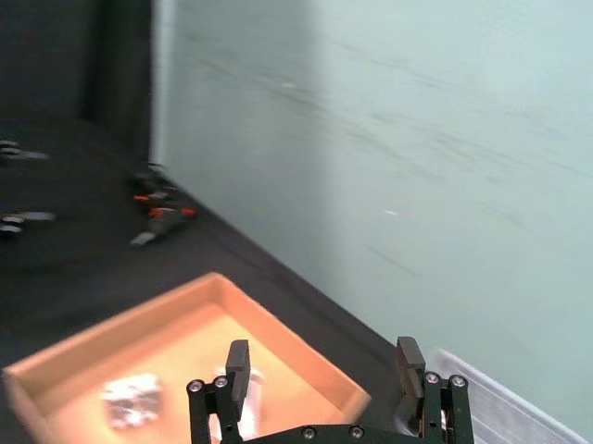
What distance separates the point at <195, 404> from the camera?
12.8 cm.
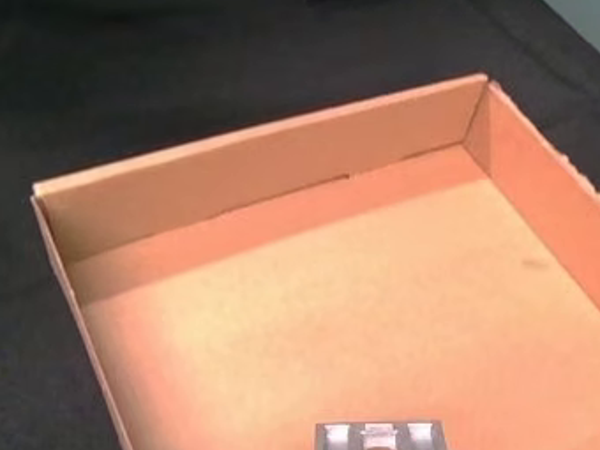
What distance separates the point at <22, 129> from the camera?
31.0 cm.
